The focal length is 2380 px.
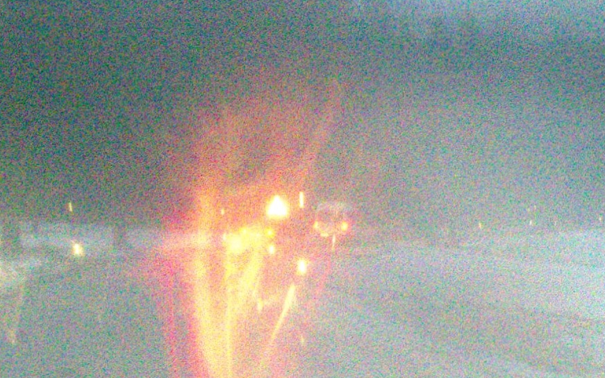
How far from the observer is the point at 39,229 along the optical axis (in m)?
52.4

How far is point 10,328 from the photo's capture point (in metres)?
52.1

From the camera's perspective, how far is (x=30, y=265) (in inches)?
2052

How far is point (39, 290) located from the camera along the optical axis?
52314 millimetres

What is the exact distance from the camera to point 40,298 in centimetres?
5230

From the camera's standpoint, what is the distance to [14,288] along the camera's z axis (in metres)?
52.3
